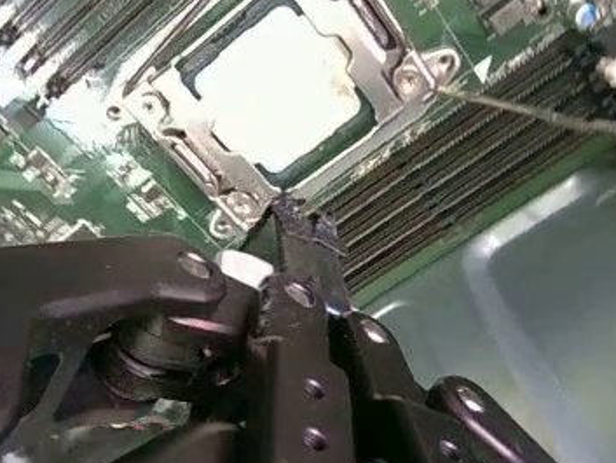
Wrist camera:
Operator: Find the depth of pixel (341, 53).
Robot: 22.1 centimetres
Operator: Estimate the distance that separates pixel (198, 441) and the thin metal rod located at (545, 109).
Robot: 19.6 centimetres
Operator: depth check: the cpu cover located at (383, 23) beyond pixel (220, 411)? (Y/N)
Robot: Y
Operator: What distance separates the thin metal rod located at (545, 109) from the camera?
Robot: 24.2 centimetres
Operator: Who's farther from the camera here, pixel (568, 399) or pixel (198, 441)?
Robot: Pixel (568, 399)
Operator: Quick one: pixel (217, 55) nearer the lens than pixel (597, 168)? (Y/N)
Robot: Y
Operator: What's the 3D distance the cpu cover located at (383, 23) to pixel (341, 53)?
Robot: 1.5 centimetres
